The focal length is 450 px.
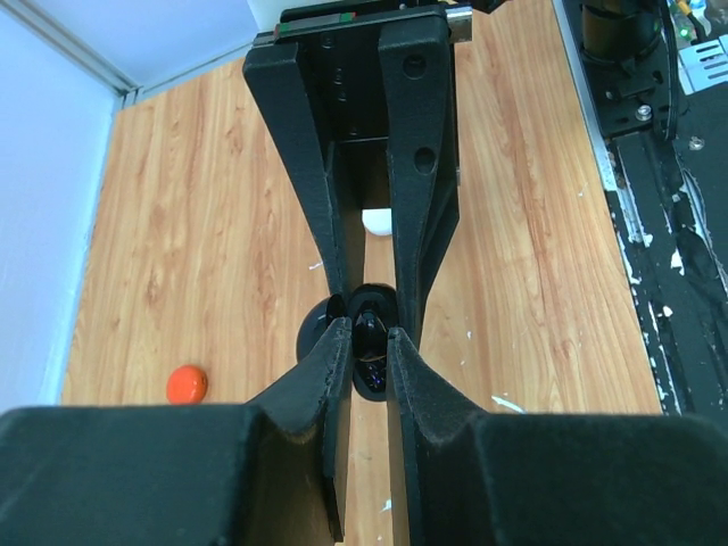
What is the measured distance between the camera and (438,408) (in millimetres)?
78

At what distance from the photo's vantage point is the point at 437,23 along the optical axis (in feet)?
0.460

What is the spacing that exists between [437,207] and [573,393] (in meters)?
0.252

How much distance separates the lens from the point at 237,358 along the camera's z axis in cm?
50.6

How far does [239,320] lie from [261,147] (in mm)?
240

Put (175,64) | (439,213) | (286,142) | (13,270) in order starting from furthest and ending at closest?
(175,64) → (13,270) → (439,213) → (286,142)

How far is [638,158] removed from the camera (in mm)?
397

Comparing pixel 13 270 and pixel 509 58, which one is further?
pixel 13 270

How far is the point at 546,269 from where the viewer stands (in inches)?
15.70

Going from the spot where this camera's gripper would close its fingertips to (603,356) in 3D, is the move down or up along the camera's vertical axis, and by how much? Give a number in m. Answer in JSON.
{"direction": "down", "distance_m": 0.046}

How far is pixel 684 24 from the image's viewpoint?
0.419m

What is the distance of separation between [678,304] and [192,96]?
2.327 ft

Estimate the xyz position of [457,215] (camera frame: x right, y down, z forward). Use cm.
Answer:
(4.3, -3.0, 21.9)

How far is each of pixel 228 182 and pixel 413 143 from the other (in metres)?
0.498

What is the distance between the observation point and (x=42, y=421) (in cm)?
3.3

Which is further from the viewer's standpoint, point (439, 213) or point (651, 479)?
point (439, 213)

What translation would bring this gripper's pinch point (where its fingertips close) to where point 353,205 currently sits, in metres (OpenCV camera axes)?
(-0.007, -0.051, 0.056)

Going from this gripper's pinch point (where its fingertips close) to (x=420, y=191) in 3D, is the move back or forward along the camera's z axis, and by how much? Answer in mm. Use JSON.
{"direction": "forward", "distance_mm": 19}

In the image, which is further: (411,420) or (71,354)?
(71,354)

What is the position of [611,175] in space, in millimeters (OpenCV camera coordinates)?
(220, -92, 402)

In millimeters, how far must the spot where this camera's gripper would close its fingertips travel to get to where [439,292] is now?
292

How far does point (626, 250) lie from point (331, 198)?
308 millimetres

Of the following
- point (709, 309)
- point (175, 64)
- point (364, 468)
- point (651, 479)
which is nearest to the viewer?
point (651, 479)

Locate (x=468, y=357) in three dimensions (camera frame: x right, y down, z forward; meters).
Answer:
(0.088, 0.073, 0.402)

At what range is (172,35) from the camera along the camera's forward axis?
29.54 inches

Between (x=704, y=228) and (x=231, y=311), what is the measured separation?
0.477 m

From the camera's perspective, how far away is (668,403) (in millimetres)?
332
